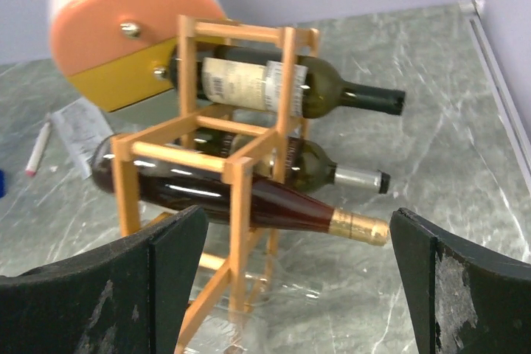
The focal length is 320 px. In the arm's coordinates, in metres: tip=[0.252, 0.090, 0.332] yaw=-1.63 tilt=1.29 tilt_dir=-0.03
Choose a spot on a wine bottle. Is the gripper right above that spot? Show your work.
Wine bottle: pixel (177, 186)
Where the gripper would land: (328, 284)
Error right in the image ≈ -0.146 m
Error up in the image ≈ 0.080 m
Image right, in the arm's axes = (cos(yaw), sin(yaw)) = (cos(-1.63), sin(-1.63)) = (-0.059, -0.998)
Image up, in the arm's axes = (-sin(yaw), cos(yaw)) = (0.998, -0.059)
Move = error right × image right + error up × image up = -0.146 × (-0.059, -0.998) + 0.080 × (0.998, -0.059) = (0.088, 0.141) m
New position = tip + move = (0.252, 0.090) + (0.088, 0.141) = (0.340, 0.231) m
Distance to move = √(0.088² + 0.141²) = 0.166 m
Lined up (within 0.02 m)? 0.166 ≥ 0.02, so no
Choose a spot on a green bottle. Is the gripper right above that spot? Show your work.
Green bottle: pixel (312, 171)
Where the gripper would land: (328, 284)
Error right in the image ≈ -0.014 m
Error up in the image ≈ 0.128 m
Image right, in the arm's axes = (cos(yaw), sin(yaw)) = (cos(-1.63), sin(-1.63)) = (-0.059, -0.998)
Image up, in the arm's axes = (-sin(yaw), cos(yaw)) = (0.998, -0.059)
Move = error right × image right + error up × image up = -0.014 × (-0.059, -0.998) + 0.128 × (0.998, -0.059) = (0.129, 0.006) m
New position = tip + move = (0.252, 0.090) + (0.129, 0.006) = (0.381, 0.096) m
Distance to move = √(0.129² + 0.006²) = 0.129 m
Lined up (within 0.02 m)? 0.129 ≥ 0.02, so no
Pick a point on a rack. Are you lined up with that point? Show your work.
Rack: pixel (144, 143)
Where the gripper would land: (328, 284)
Error right in the image ≈ -0.154 m
Error up in the image ≈ 0.100 m
Image right, in the arm's axes = (cos(yaw), sin(yaw)) = (cos(-1.63), sin(-1.63)) = (-0.059, -0.998)
Image up, in the arm's axes = (-sin(yaw), cos(yaw)) = (0.998, -0.059)
Move = error right × image right + error up × image up = -0.154 × (-0.059, -0.998) + 0.100 × (0.998, -0.059) = (0.109, 0.148) m
New position = tip + move = (0.252, 0.090) + (0.109, 0.148) = (0.361, 0.238) m
Distance to move = √(0.109² + 0.148²) = 0.184 m
Lined up (within 0.02 m)? 0.184 ≥ 0.02, so no
